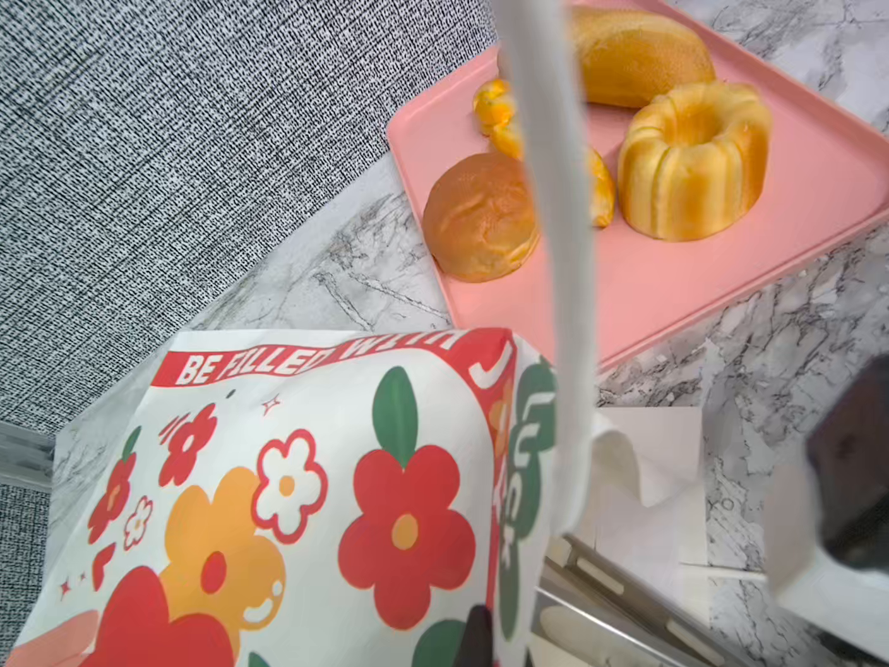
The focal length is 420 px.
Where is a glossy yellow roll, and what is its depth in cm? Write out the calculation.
Pixel: (670, 153)
Edges: (620, 152), (765, 169)
Size in the image = sqrt((765 - 620)^2 + (169 - 152)^2) = 146 px
Real size: about 8.3 cm
Distance from the camera = focal length * real size / size in the image = 420 * 8.3 / 146 = 23.9 cm
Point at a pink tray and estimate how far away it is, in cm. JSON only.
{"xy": [839, 175], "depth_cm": 25.2}
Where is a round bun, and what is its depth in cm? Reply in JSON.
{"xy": [477, 225], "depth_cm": 29.2}
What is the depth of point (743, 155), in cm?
23.9
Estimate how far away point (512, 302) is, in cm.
30.1
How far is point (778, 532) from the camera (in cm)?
9.0
